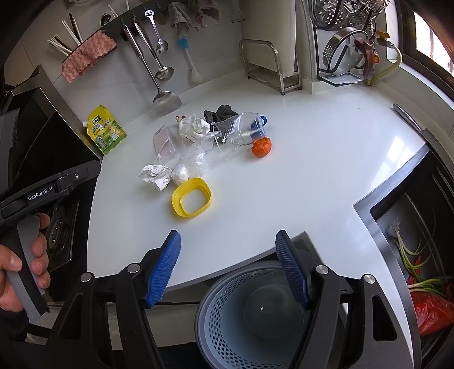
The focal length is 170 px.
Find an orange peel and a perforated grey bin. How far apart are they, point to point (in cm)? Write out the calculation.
Orange peel: pixel (262, 147), depth ≈ 30.9 cm
Perforated grey bin: pixel (235, 312), depth ≈ 41.2 cm
Gap in the image plane ≈ 42.5 cm
Depth gap = 41.2 − 30.9 = 10.3 cm
Distance = √(gap in the image plane² + depth gap²) = √(42.5² + 10.3²) = 43.7 cm
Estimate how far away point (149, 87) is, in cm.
49.1
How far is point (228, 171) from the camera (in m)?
0.334
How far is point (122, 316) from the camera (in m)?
0.045
